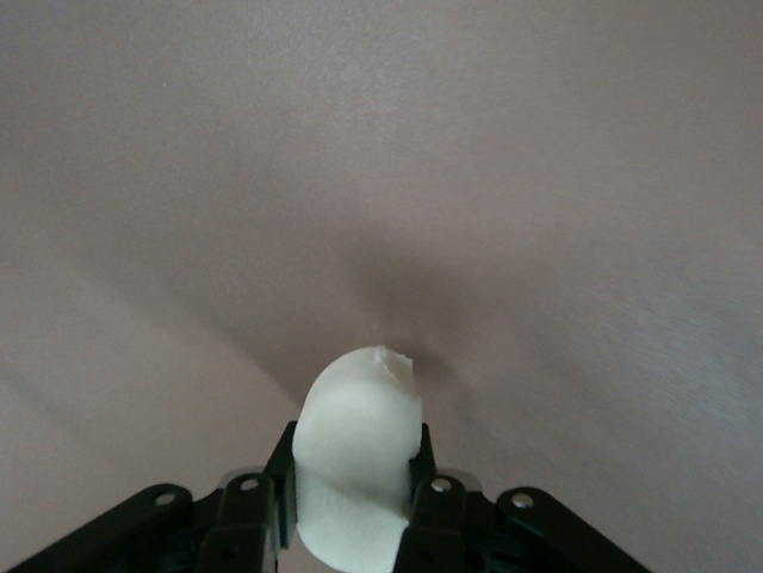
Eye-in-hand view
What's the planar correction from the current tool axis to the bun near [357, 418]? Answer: right by 0.3 cm, then up by 3.0 cm
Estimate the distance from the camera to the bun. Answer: approx. 12.9 cm
